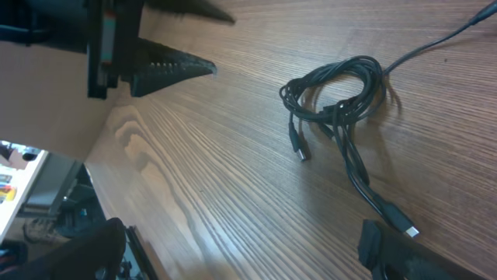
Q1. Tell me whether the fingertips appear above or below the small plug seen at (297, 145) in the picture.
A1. below

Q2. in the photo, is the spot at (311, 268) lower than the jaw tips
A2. yes

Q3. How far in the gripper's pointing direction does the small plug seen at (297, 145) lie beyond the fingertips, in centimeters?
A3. ~20.8cm

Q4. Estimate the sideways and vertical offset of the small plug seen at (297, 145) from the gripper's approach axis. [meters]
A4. 0.062m to the right and 0.064m down

